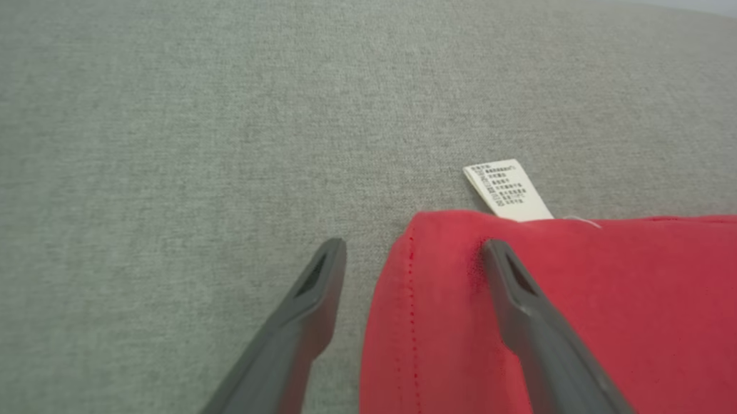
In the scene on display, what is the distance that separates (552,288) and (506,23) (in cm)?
16.3

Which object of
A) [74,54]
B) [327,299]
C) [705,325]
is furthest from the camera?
[74,54]

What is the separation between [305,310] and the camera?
0.081 meters

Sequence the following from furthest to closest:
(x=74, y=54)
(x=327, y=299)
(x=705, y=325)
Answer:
(x=74, y=54), (x=705, y=325), (x=327, y=299)

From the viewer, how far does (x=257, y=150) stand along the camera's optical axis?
13.4cm

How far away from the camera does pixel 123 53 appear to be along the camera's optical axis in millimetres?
155

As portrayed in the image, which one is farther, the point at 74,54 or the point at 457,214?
the point at 74,54

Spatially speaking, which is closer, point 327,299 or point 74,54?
point 327,299

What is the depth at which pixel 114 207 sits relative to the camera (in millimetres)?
119

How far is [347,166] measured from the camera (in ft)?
0.443

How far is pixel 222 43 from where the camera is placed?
0.535 feet

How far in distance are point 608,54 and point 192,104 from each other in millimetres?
224

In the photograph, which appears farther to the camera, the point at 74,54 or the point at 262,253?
the point at 74,54

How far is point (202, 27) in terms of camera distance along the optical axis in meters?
0.168

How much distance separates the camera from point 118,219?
0.117m

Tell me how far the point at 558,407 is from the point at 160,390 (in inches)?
3.96

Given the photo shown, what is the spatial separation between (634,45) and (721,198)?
0.378 ft

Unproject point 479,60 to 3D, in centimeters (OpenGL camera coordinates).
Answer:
(5.7, 7.4, -17.7)

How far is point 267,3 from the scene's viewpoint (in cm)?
18.5

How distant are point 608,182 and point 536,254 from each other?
6.2 cm

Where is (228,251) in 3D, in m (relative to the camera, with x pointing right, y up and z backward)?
(-0.044, -0.015, -0.114)

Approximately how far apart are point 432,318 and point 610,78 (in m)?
0.177

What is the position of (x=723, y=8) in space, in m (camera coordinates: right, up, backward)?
(0.484, 0.278, -0.425)
